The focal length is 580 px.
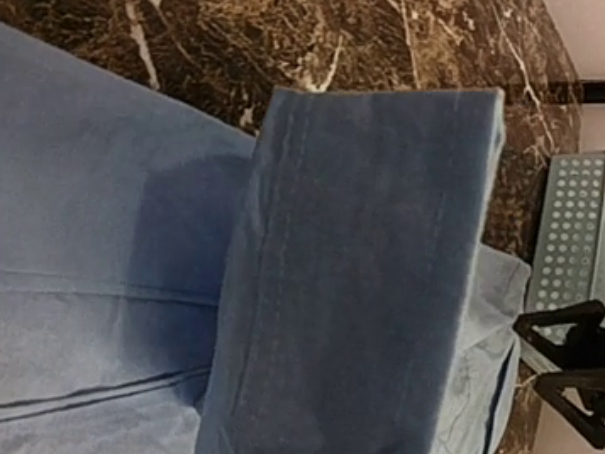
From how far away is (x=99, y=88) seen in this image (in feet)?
0.72

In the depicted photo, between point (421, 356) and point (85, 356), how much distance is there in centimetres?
15.7

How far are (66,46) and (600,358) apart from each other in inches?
17.03

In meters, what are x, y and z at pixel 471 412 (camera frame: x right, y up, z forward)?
(0.157, -0.177, 0.514)

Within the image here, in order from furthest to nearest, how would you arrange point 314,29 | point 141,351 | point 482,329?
point 482,329
point 314,29
point 141,351

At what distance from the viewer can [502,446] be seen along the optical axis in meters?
0.64

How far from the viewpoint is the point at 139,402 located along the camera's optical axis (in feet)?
0.79

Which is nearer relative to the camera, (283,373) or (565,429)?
(283,373)

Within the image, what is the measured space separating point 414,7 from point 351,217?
0.33 m

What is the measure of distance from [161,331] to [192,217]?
0.172 ft

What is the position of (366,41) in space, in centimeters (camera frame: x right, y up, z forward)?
(4.1, 12.2, 36.8)

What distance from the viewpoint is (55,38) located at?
0.21 metres

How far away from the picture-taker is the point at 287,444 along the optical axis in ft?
0.46

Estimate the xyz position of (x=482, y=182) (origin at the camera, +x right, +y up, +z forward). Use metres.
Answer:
(0.036, 0.009, 0.112)

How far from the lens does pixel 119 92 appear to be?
0.742 ft

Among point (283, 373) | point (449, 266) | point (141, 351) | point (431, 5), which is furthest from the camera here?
point (431, 5)

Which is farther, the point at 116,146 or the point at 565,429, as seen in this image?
the point at 565,429

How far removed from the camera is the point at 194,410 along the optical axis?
262 mm

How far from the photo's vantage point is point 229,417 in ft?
0.53

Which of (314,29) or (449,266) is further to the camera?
(314,29)

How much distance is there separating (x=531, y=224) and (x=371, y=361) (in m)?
0.59

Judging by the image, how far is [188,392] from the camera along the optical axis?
0.855 feet

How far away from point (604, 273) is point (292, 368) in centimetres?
77.7
